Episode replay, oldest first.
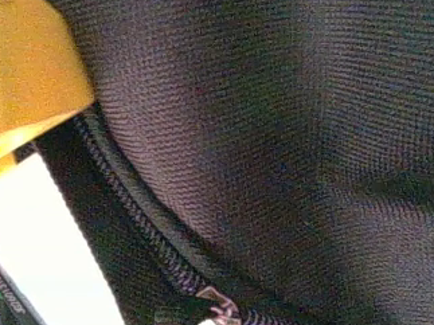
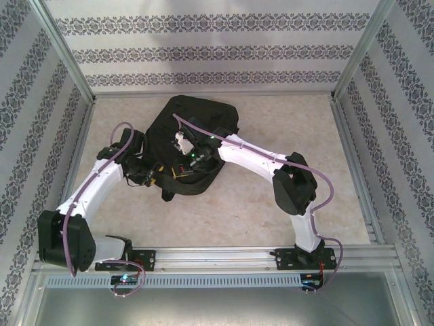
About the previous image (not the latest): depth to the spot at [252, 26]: 9.1 centimetres
